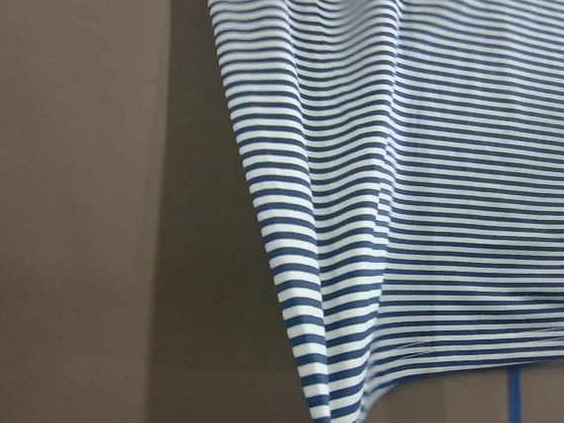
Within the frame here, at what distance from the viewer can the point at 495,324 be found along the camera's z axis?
0.886 feet

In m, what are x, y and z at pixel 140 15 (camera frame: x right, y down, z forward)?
(-0.079, -0.110, 0.264)

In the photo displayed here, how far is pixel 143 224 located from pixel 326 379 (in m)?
0.139

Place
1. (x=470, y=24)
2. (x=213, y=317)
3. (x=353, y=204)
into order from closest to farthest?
(x=353, y=204) → (x=213, y=317) → (x=470, y=24)

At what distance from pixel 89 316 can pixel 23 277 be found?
37 millimetres

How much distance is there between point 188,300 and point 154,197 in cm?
5.9

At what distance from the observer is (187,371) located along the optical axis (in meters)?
0.249

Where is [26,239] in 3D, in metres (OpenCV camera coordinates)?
(-0.130, 0.014, 0.237)

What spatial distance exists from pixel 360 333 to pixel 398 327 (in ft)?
0.268

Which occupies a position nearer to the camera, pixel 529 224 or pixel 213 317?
pixel 213 317

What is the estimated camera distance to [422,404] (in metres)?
0.257

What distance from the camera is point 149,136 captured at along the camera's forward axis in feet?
0.846

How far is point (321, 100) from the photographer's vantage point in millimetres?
267

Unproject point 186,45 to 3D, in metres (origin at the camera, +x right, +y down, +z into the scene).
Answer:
(-0.055, -0.095, 0.269)

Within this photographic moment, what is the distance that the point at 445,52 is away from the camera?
308 mm

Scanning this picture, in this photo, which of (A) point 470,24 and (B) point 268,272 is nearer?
(B) point 268,272

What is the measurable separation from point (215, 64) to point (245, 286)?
0.129 m

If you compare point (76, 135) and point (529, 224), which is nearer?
point (76, 135)

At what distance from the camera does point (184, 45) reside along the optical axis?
268 millimetres

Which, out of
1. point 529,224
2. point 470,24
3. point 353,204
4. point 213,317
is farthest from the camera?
point 470,24

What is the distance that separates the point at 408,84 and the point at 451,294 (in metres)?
0.134

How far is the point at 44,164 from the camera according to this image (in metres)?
0.243

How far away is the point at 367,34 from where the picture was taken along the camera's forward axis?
278 mm
